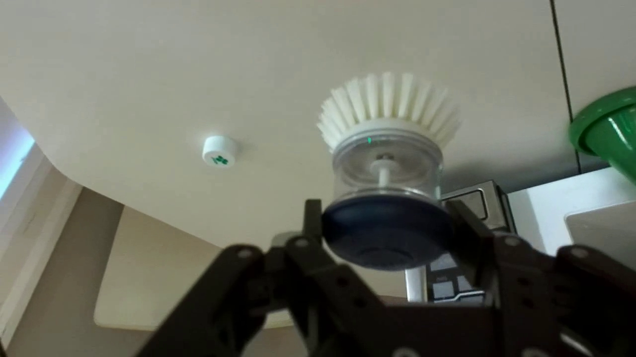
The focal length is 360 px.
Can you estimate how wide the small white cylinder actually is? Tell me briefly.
3.1 centimetres, roughly.
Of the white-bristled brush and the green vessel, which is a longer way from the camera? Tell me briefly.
The more distant is the green vessel.
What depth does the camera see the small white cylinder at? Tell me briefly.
Roughly 31.8 centimetres.
